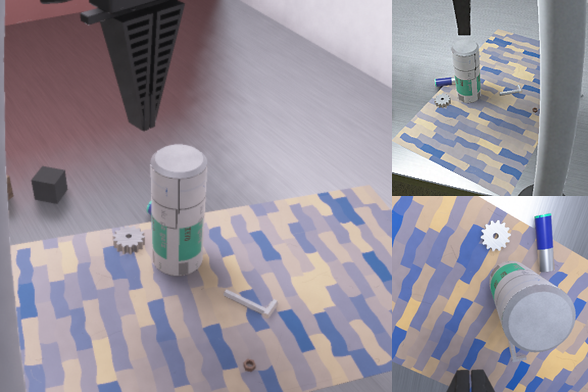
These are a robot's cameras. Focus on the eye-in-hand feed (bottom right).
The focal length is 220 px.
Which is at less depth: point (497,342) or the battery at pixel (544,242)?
the battery at pixel (544,242)

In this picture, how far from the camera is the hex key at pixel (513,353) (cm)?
30.9cm

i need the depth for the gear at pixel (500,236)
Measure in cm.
25.9cm

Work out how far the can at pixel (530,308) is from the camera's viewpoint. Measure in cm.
15.4cm

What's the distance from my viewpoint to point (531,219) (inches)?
10.6in

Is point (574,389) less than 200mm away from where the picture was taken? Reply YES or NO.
NO

